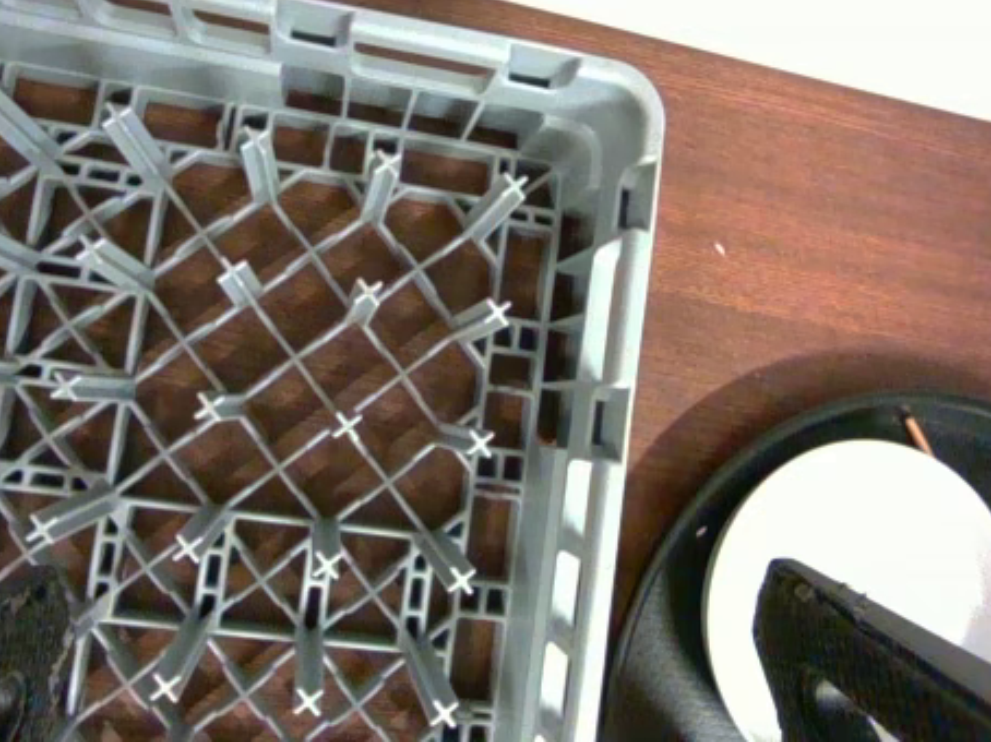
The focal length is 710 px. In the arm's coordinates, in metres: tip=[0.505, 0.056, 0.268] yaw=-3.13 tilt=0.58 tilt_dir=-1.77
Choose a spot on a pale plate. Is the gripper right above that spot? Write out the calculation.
Pale plate: pixel (865, 509)
Spot straight below the gripper: (341, 471)
Error right in the image ≈ 0.291 m
Error up in the image ≈ -0.020 m
Image right, in the arm's axes = (cos(yaw), sin(yaw)) = (cos(-3.13), sin(-3.13)) = (-1.000, -0.012)
Image up, in the arm's axes = (-sin(yaw), cos(yaw)) = (0.012, -1.000)
Move = error right · image right + error up · image up = 0.291 · (-1.000, -0.012) + (-0.020) · (0.012, -1.000) = (-0.291, 0.017) m
Target = tip + move = (0.505, 0.056) + (-0.291, 0.017) = (0.214, 0.073) m
Distance to move = √((-0.291)² + 0.017²) = 0.291 m
Lined up (within 0.02 m)? 0.291 ≥ 0.02, so no
